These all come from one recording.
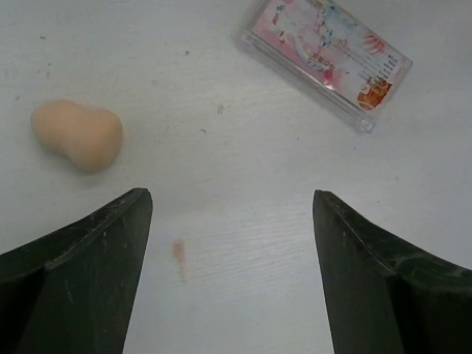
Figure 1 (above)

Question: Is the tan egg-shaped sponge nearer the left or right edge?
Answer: left

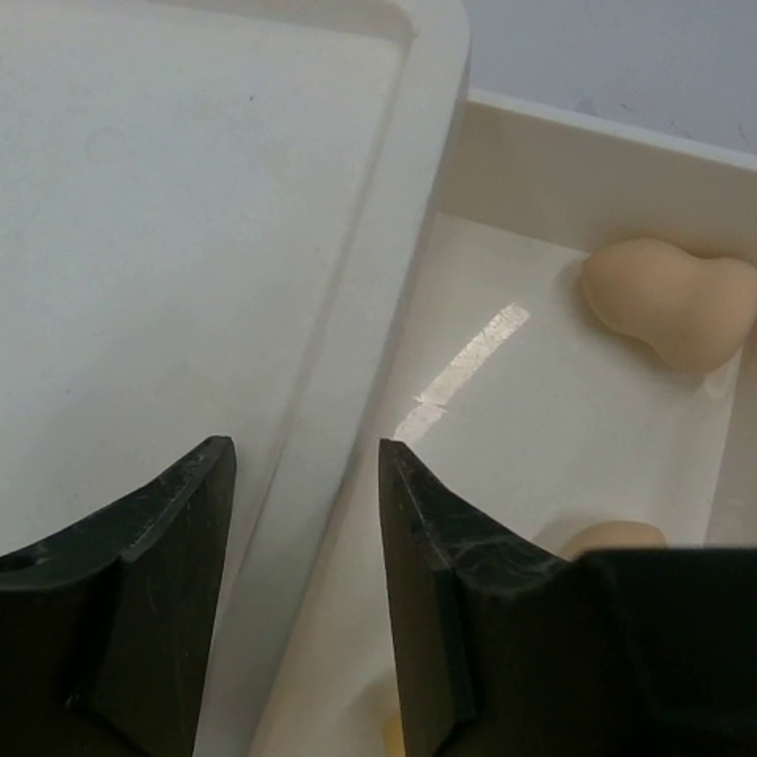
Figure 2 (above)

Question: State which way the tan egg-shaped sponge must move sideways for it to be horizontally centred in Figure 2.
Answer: left

